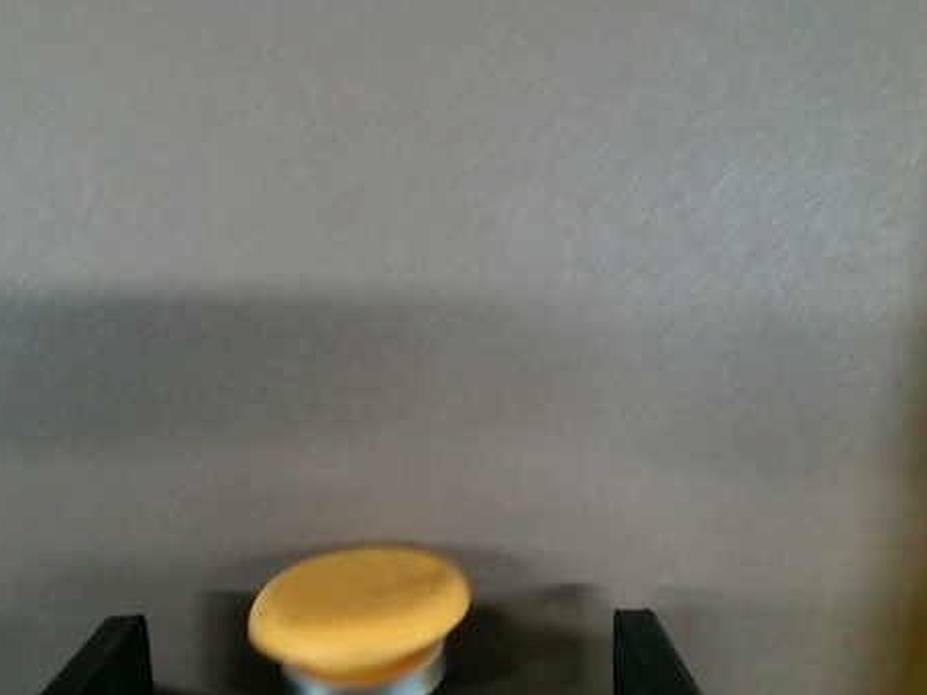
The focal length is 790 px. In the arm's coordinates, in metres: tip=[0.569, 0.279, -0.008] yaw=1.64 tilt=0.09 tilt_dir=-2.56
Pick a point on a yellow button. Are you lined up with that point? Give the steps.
Yellow button: at (357, 634)
Going straight down, the gripper lands at: (382, 628)
Offset right in the image ~ 0.000 m
Offset up in the image ~ 0.012 m
Image right, in the arm's axes = (cos(yaw), sin(yaw)) = (cos(1.64), sin(1.64)) = (-0.069, 0.998)
Image up, in the arm's axes = (-sin(yaw), cos(yaw)) = (-0.998, -0.069)
Move = offset right * image right + offset up * image up = 0.000 * (-0.069, 0.998) + 0.012 * (-0.998, -0.069) = (-0.012, -0.001) m
New position = tip + move = (0.569, 0.279) + (-0.012, -0.001) = (0.557, 0.278) m
Distance to move = sqrt((-0.012)**2 + (-0.001)**2) = 0.012 m
Lined up (within 0.02 m)? 0.012 < 0.02, so yes
